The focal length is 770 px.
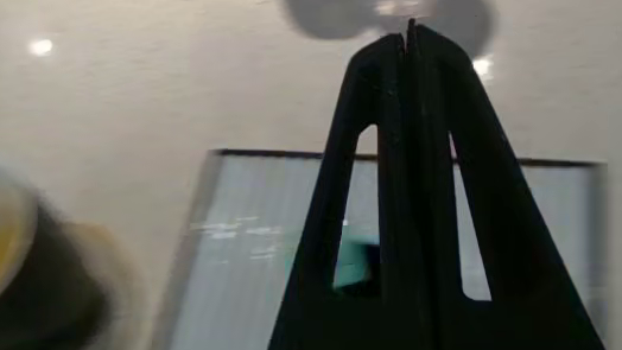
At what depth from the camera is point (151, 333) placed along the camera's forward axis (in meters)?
0.419

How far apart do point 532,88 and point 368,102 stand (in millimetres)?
337

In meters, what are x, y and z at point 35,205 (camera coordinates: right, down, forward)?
(-0.128, 0.013, 0.366)

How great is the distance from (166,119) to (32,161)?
0.306 ft

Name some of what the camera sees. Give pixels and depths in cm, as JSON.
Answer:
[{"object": "tissue box", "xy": [247, 320], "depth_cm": 24.4}]

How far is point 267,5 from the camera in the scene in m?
0.512

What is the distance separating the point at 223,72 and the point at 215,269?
0.259 metres

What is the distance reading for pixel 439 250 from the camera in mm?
89

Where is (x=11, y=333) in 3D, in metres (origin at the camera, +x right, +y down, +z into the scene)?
(-0.136, 0.071, 0.366)

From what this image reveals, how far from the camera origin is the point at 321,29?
19.22 inches

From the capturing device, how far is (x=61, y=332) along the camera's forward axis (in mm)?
401

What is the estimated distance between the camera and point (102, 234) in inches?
18.12

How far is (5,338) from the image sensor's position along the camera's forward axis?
14.39 inches

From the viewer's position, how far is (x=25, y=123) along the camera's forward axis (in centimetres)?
52.1

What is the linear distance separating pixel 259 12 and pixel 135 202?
0.493ft
